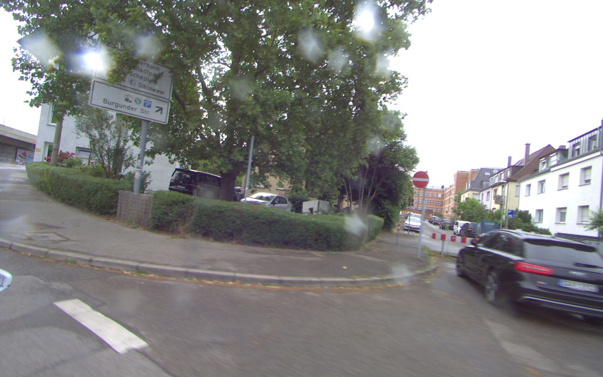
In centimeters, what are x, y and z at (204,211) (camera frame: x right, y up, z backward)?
(-248, -35, -785)

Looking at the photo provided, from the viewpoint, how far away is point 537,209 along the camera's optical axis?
33399mm

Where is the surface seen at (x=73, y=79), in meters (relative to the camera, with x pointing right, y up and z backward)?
(-7.78, 3.82, -10.48)

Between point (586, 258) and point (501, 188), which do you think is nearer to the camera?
point (586, 258)

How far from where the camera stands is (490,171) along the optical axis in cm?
7018

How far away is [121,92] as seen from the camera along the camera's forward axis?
8770 mm

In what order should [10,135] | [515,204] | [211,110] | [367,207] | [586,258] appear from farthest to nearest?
[10,135]
[515,204]
[367,207]
[211,110]
[586,258]

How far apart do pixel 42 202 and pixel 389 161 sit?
2031 cm

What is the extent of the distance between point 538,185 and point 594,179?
1069 cm

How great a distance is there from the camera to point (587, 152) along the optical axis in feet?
87.1

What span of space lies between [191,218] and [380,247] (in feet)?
24.9

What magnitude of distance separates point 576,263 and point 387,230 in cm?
2043

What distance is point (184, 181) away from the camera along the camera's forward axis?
16.4 m

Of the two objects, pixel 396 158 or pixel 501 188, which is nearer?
pixel 396 158

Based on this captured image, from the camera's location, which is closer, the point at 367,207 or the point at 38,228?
the point at 38,228

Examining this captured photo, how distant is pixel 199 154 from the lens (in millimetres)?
11446

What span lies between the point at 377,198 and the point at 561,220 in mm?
17735

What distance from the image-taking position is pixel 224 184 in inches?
569

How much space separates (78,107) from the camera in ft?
33.6

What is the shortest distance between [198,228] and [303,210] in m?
18.7

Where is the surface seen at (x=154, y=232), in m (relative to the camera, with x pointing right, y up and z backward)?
(-3.87, -0.90, -8.08)

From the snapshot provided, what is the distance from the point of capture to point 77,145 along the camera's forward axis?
21.5 meters

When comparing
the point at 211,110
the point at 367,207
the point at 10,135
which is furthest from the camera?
the point at 10,135
